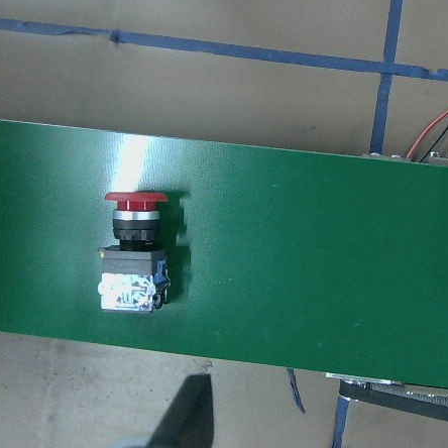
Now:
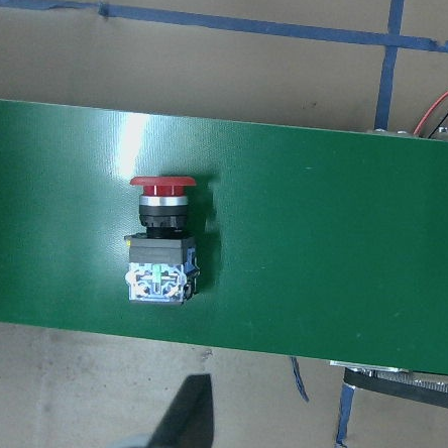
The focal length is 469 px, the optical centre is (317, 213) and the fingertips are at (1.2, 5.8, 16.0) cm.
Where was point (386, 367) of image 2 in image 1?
[379, 379]
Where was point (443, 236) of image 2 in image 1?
[430, 254]
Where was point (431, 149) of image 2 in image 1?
[418, 173]
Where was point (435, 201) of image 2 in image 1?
[422, 221]
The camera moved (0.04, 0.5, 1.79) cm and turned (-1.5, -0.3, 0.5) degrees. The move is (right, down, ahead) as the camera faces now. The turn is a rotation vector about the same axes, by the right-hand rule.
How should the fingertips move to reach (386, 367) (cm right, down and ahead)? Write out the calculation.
Match in image 1: (379, 379)
Lens distortion: small
Without the rotation = (379, 379) rotated by (1.5, 0.3, -0.5) degrees = (382, 365)
Shift in x = 382 - 386 = -4 px, too small to triangulate
Depth: about 30.7 cm
Right of the camera = (x - centre x) * depth / focal length = (386 - 317) * 30.7 / 469 = 4.5 cm
Down from the camera = (y - centre y) * depth / focal length = (367 - 213) * 30.7 / 469 = 10.1 cm
From the fingertips = (right, down, depth) - fingertips = (4.5, 10.1, 30.7) - (1.2, 5.8, 16.0) = (3.3, 4.3, 14.7) cm
Would the fingertips close on that exact spot? no
